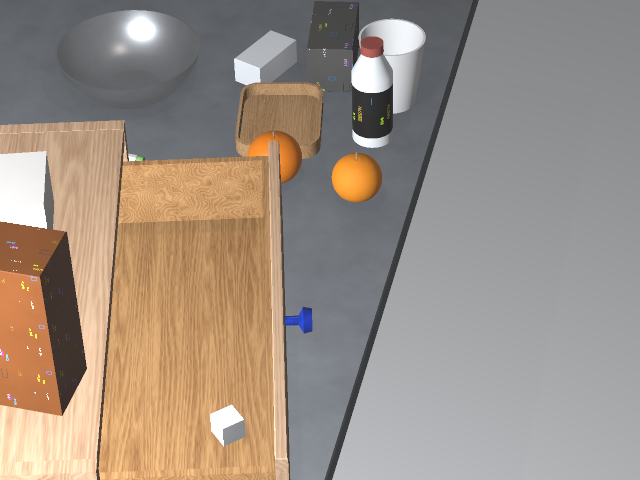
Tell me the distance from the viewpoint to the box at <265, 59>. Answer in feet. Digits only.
8.3
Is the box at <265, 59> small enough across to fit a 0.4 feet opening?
Yes.
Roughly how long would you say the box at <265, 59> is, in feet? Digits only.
0.3
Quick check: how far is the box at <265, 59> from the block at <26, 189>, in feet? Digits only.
2.4
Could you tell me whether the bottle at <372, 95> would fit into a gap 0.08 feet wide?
No.
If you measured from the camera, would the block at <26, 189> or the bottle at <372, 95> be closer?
block
